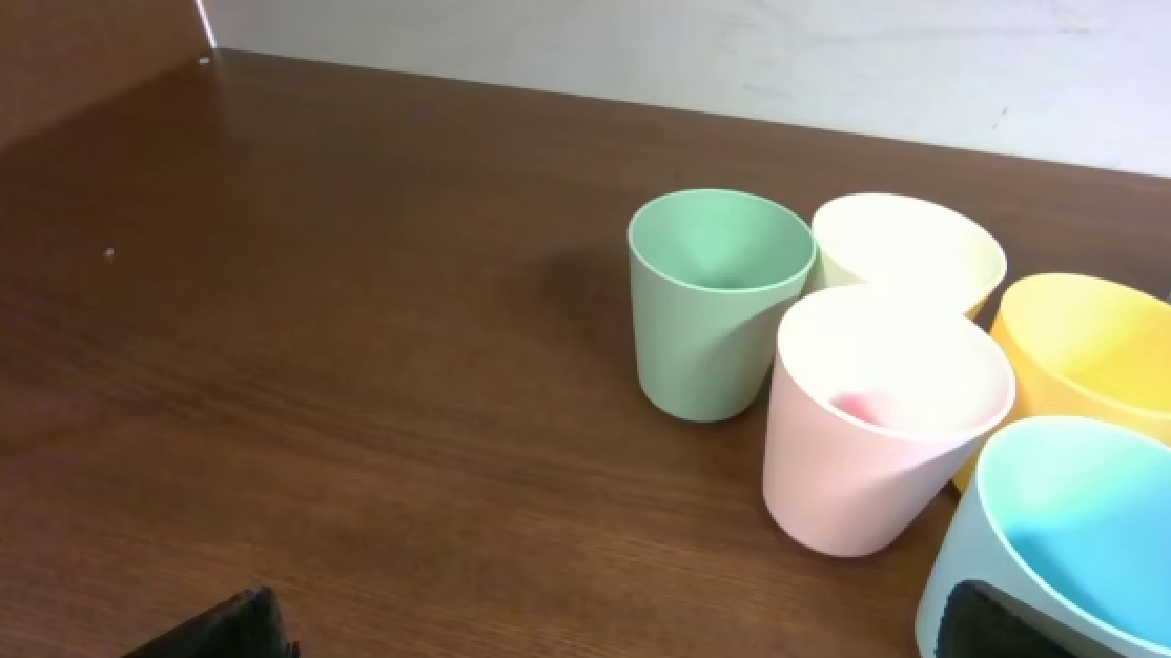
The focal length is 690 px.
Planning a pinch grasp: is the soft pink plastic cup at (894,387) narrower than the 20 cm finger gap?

yes

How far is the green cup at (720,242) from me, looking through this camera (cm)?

31.1 cm

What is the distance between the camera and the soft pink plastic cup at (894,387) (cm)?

27.0 cm

